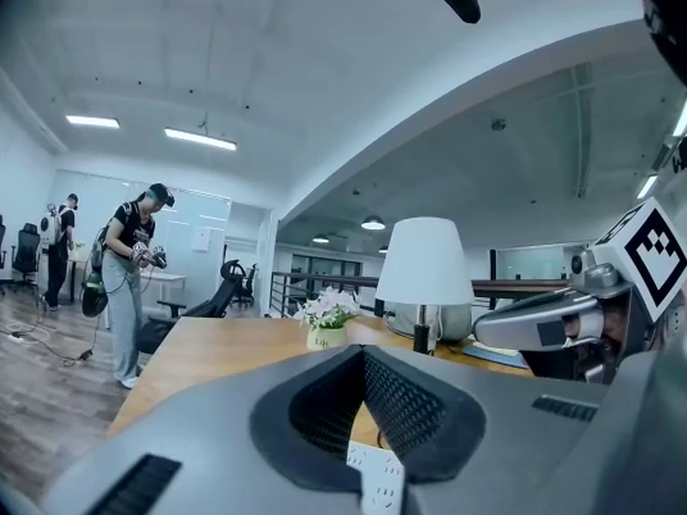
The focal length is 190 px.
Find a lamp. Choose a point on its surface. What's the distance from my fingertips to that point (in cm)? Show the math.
Where the fingertips would meet: pixel (378, 339), depth: about 11.0 cm
Lamp: pixel (424, 270), depth: about 32.7 cm
Ahead = object depth - fingertip depth = 32.7 - 11.0 = 21.7 cm
Right of the fingertips: about 9.6 cm
Down from the fingertips: about -1.8 cm
Distance = sqrt(ahead^2 + right^2 + down^2) = sqrt(21.7^2 + 9.6^2 + (-1.8)^2) = 23.8 cm
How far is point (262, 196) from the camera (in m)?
3.684
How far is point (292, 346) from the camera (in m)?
0.543
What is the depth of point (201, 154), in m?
2.843
